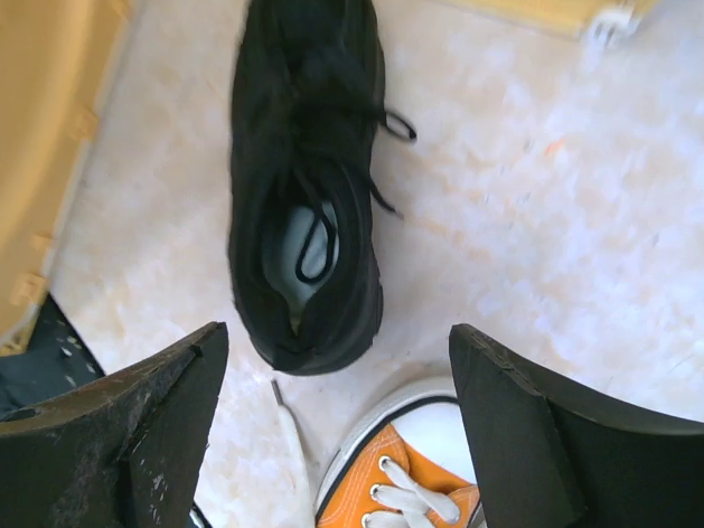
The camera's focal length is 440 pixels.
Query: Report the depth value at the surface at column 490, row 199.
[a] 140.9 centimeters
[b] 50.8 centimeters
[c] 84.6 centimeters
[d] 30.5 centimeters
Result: d
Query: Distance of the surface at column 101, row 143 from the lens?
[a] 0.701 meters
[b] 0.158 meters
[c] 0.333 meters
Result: c
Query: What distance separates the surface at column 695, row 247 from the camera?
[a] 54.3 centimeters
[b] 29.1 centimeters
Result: b
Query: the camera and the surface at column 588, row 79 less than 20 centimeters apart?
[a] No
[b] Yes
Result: a
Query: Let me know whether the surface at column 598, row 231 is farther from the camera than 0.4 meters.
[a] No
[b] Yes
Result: a
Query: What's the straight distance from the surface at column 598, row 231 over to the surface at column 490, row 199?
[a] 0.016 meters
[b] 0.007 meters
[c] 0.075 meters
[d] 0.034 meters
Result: c
